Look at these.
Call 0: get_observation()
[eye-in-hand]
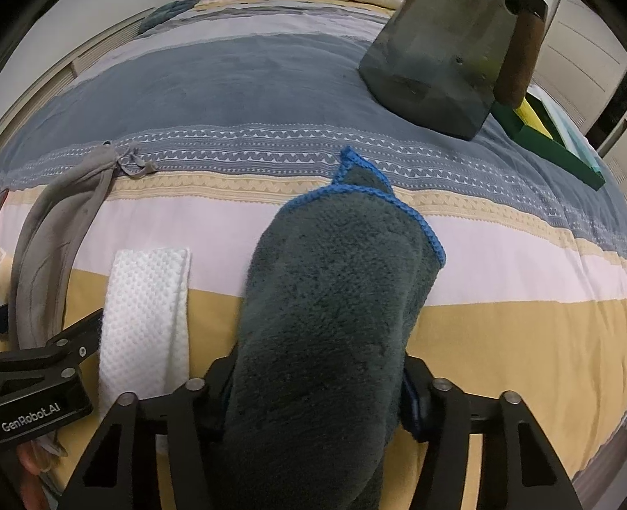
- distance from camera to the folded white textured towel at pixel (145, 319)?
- 11.2 centimeters
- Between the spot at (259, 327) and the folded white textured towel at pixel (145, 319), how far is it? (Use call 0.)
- 7.7 centimeters
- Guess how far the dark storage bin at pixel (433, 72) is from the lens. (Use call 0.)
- 19.0 centimeters
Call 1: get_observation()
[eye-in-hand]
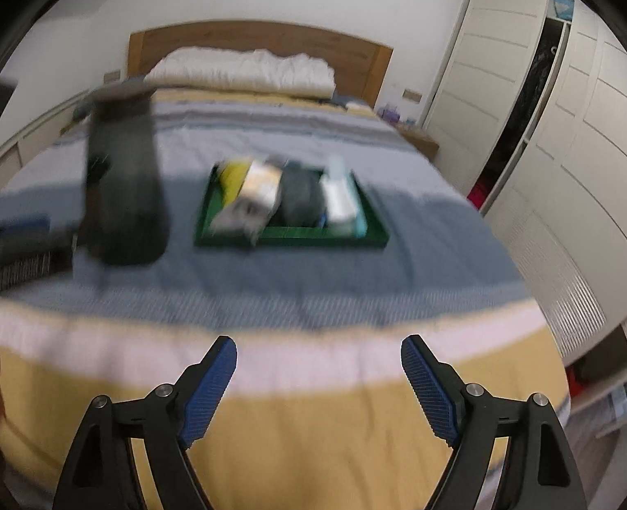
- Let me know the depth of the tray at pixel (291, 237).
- 40.8 centimeters
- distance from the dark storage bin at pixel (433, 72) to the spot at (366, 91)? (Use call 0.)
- 8.0 centimeters
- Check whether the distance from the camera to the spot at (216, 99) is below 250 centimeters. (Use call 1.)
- Yes
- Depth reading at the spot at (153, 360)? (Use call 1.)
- 24.3 centimeters
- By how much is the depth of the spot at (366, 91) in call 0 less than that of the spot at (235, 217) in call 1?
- 15.0 centimeters
